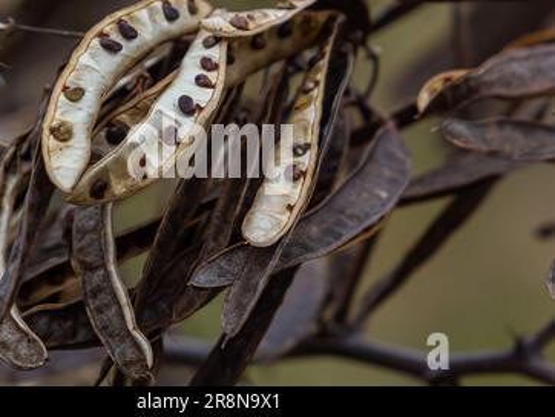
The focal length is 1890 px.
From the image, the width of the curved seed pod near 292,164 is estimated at 1.2 cm.
